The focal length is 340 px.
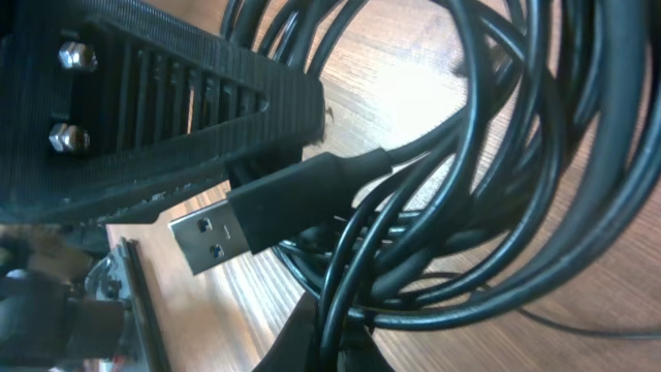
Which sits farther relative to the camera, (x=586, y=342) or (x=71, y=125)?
(x=586, y=342)

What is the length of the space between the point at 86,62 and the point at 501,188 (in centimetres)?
10.9

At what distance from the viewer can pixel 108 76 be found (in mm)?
83

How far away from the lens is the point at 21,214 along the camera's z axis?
0.248ft

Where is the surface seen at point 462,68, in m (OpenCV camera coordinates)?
(0.111, -0.096, 0.274)

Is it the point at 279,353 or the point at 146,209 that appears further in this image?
the point at 146,209

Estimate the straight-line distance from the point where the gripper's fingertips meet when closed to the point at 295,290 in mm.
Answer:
212

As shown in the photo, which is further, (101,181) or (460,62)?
(460,62)

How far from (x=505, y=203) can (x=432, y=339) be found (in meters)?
0.163

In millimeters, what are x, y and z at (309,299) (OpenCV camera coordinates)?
(-5, 29, 85)

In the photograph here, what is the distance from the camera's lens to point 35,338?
11.91 inches

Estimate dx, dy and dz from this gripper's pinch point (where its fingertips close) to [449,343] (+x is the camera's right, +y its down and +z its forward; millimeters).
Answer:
(78, 66, 117)

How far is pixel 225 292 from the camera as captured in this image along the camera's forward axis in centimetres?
35.1

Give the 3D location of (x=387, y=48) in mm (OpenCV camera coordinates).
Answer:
(60, -136, 332)

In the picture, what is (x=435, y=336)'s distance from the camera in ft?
0.718

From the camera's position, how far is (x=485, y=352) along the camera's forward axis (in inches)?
7.84

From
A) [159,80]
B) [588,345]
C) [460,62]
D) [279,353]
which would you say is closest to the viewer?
[279,353]

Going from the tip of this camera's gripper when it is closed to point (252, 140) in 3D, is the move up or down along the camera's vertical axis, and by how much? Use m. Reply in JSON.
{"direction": "up", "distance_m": 0.047}

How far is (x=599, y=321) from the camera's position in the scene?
6.87 inches

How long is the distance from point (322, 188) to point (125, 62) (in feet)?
0.201

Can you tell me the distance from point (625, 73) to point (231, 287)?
347 millimetres

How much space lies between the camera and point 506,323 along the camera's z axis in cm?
19.8

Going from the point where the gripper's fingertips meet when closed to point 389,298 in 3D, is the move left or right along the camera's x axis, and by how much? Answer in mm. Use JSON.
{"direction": "right", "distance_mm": 17}

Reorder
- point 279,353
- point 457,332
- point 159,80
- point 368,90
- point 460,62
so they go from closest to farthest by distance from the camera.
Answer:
point 279,353, point 159,80, point 457,332, point 460,62, point 368,90

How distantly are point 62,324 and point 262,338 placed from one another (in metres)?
0.207

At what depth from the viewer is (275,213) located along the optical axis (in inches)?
3.78

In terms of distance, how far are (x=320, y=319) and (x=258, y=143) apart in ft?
0.155
